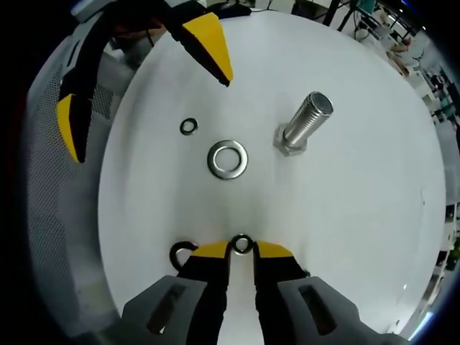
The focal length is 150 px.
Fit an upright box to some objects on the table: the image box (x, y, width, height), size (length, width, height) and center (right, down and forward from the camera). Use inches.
silver metal bolt: [274, 91, 60, 65]; [1.2, 0.9, 2.6]; [2.0, -1.3, 4.1] in

